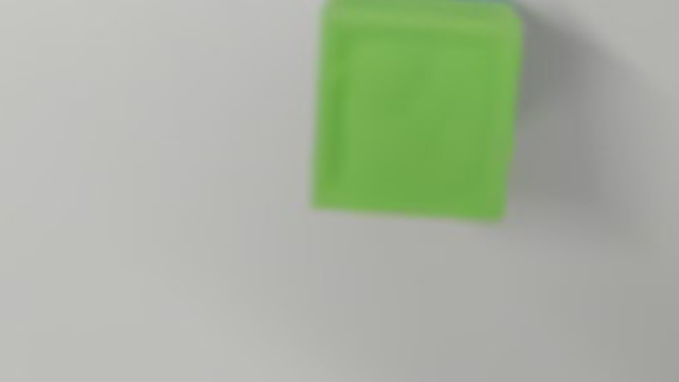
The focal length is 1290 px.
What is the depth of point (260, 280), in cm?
47.6
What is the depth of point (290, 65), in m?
0.455
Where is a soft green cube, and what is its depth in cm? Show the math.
Position in the image: (418, 65)
Edge pixels: (318, 95), (515, 108)
Size in the image = √((515 - 318)² + (108 - 95)²) = 197 px
True size ≈ 5.4 cm
Depth = focal length · true size / size in the image = 1290 · 5.4 / 197 = 35.4 cm
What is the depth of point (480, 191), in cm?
36.0
